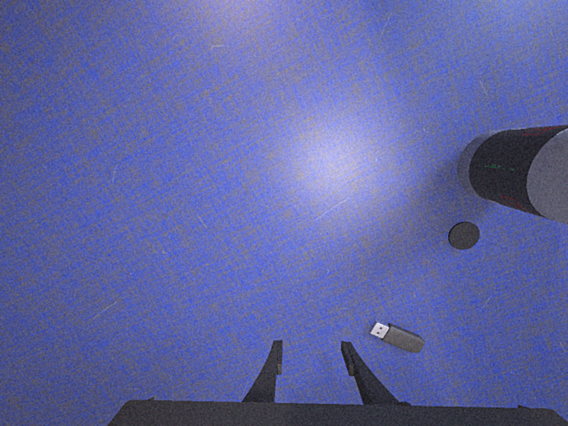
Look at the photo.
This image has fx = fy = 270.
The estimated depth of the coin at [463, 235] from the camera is 0.213 m.
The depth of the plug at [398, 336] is 0.233 m.
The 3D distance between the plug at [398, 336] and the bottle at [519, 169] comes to 0.159 m.
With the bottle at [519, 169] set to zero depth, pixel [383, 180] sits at 0.064 m.
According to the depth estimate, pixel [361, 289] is 0.233 m from the camera.
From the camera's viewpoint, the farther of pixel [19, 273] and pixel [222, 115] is pixel [19, 273].
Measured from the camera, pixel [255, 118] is 0.204 m away.
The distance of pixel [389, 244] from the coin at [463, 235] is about 0.057 m.
